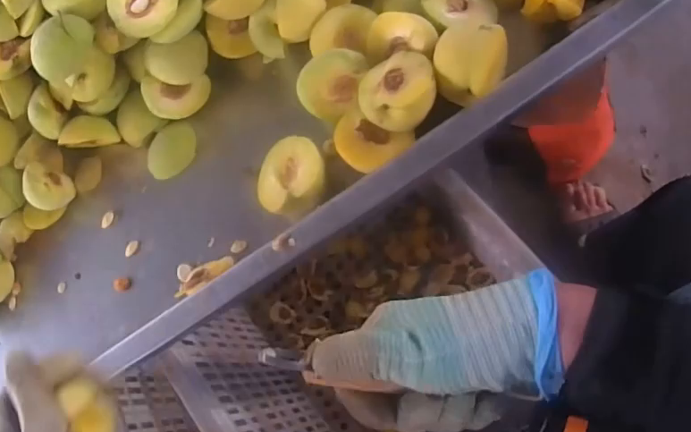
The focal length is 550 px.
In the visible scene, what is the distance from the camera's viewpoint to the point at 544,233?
80.2cm

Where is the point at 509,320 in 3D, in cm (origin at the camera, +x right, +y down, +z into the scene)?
(8.4, 5.1, 26.5)

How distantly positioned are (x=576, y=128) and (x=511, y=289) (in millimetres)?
380

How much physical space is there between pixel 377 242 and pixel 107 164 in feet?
1.430

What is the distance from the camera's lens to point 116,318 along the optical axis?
1.568 ft

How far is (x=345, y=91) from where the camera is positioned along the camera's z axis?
41.5 cm

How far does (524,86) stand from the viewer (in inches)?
13.65

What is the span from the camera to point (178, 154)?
497 mm

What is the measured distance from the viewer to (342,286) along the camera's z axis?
2.753 feet

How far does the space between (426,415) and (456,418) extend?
1.8 centimetres

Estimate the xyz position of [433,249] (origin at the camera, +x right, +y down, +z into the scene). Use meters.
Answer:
(0.129, 0.048, 0.804)

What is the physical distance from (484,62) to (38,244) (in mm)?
493

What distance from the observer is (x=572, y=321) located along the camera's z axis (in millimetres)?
258

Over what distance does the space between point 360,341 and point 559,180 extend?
56.5cm

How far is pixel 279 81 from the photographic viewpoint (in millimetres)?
488

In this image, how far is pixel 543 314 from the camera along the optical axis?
0.261 meters

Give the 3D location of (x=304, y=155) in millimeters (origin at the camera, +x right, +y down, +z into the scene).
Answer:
(-30, -45, 414)
